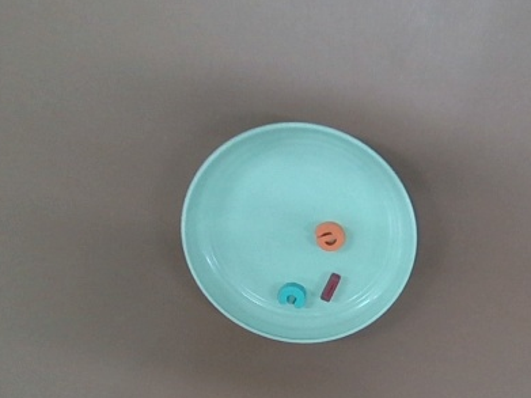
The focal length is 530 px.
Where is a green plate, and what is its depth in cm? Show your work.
Pixel: (281, 178)
Opposite edges: (182, 232), (416, 232)
Size in the image = 416 - 182 = 234 px
Physical size ~ 19.6 cm
Depth = focal length * physical size / size in the image = 530 * 19.6 / 234 = 44.4 cm
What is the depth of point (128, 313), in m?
0.50
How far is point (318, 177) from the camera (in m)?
0.44
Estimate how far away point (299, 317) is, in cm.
48.7
